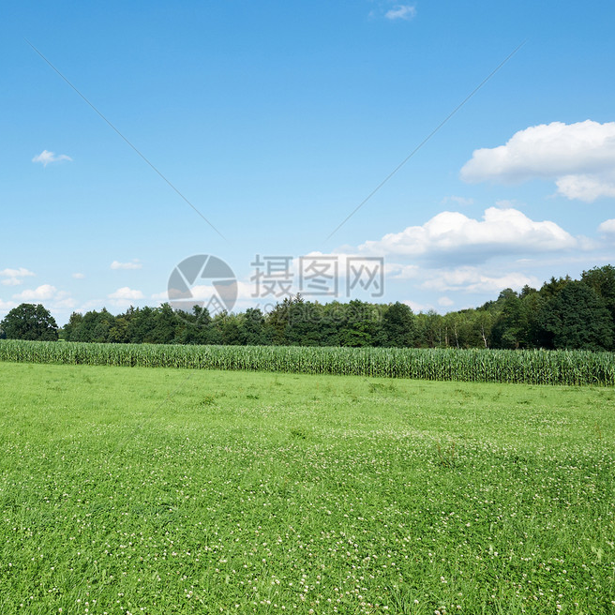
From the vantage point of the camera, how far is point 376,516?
8.07m

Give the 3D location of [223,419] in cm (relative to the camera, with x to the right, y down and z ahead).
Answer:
(-299, 397, 1642)

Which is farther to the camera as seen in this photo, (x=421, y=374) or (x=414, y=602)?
(x=421, y=374)

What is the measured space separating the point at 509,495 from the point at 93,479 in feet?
26.2

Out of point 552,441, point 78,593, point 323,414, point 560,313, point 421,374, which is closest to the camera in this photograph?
point 78,593

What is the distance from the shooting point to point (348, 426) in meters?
16.1

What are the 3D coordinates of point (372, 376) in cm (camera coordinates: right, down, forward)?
(625, 679, 4652)

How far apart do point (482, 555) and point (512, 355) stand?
3999cm

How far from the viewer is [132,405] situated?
18766mm

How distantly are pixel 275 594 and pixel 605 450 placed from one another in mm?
10704

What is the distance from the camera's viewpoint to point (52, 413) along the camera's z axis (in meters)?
15.9

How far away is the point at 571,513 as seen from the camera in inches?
336

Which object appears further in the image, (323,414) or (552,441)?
(323,414)

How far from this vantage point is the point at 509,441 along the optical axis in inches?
558

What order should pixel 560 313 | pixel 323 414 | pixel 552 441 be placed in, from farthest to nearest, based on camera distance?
pixel 560 313 → pixel 323 414 → pixel 552 441

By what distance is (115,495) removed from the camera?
825 centimetres

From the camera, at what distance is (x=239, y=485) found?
909 cm

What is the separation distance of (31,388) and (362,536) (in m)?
20.9

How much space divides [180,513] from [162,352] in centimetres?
4785

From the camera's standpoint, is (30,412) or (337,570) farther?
(30,412)

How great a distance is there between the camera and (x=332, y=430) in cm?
1470

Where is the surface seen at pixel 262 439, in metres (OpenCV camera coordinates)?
(-1.29, 3.66, 12.98)

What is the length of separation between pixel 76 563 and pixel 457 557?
5251 millimetres
